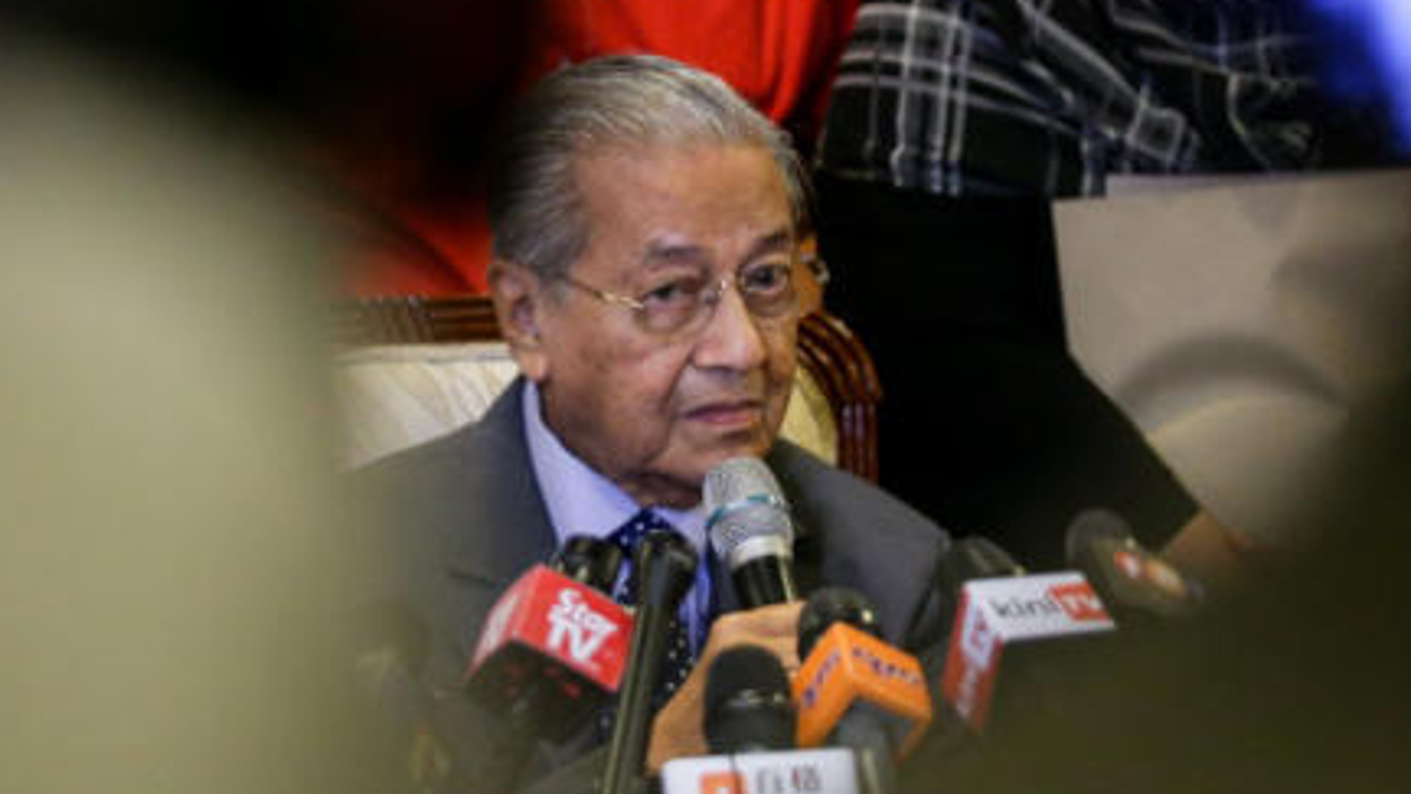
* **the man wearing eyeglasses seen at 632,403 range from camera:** 111.1 in.
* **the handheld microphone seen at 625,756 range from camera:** 99.4 in.
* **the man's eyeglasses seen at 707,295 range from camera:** 112.2 in.
